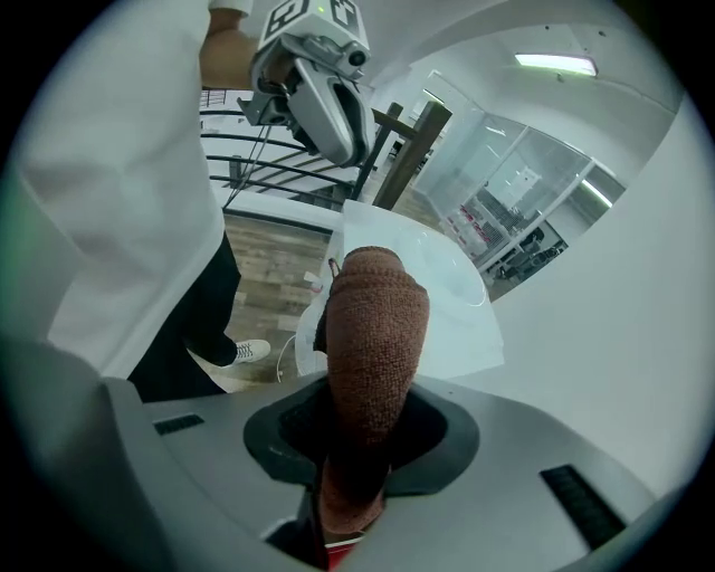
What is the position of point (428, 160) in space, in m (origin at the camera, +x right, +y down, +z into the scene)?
(1.496, -2.799, 3.032)

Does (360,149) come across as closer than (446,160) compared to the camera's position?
Yes

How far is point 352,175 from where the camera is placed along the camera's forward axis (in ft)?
7.376

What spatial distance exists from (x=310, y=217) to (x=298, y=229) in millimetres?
193

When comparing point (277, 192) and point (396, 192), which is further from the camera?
point (277, 192)

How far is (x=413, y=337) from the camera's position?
0.077m

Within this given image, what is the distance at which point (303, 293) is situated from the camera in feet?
3.706

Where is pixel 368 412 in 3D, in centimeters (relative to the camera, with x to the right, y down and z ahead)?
(0.4, 5.7, 6.7)

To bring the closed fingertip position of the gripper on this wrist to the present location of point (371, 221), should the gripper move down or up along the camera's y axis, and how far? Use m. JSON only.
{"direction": "up", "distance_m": 0.159}

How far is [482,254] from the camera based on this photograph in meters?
2.238

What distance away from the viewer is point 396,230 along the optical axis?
264 millimetres

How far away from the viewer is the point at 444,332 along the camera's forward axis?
187mm

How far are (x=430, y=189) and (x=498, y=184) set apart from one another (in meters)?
1.750

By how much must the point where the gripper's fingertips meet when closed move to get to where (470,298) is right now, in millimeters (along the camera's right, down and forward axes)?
(178, -36, 127)

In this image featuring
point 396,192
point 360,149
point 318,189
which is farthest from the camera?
point 318,189

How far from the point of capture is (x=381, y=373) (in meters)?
0.070

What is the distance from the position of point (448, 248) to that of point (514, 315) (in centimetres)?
28.2

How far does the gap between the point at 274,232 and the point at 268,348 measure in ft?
3.117

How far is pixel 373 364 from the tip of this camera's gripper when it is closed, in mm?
42

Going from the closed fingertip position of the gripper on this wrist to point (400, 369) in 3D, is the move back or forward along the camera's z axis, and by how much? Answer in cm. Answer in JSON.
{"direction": "back", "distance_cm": 3.4}

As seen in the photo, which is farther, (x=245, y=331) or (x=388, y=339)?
(x=245, y=331)

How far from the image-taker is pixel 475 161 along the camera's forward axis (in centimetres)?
240.2

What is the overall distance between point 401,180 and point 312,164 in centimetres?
161.3

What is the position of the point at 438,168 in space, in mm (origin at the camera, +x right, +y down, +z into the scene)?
(1745, -2672, 3099)

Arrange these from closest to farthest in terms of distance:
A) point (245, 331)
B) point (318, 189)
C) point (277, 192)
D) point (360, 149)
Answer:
point (360, 149)
point (245, 331)
point (277, 192)
point (318, 189)

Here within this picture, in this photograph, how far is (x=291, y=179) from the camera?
84.82 inches

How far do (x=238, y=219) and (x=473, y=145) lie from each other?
4.214 meters
